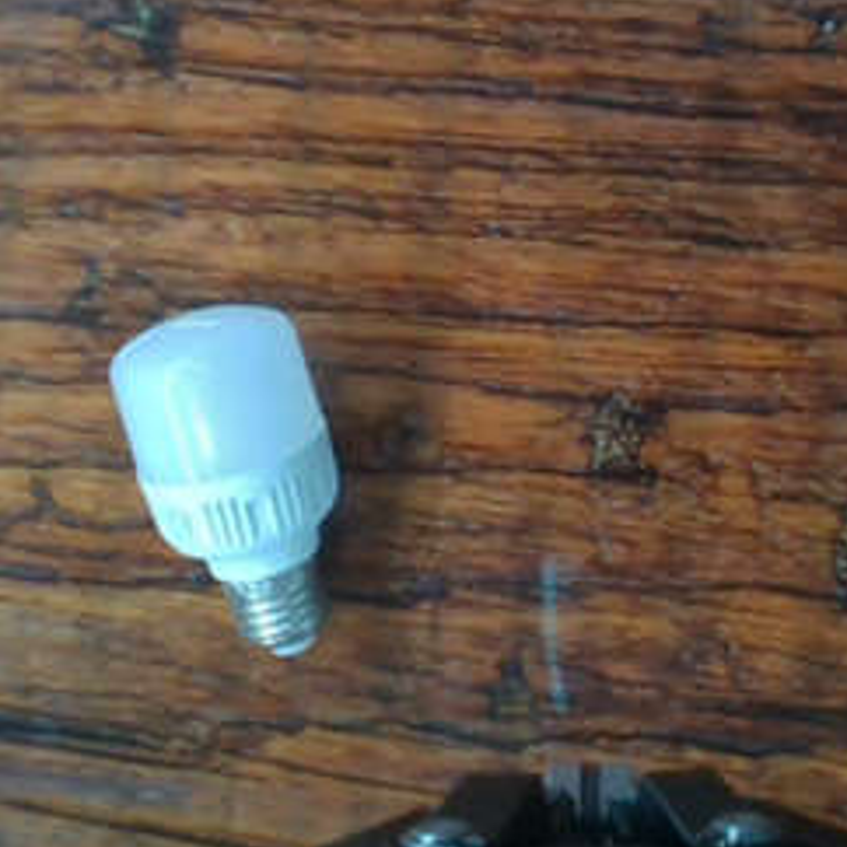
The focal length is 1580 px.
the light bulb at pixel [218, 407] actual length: 10 cm
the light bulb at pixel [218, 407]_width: 5 cm
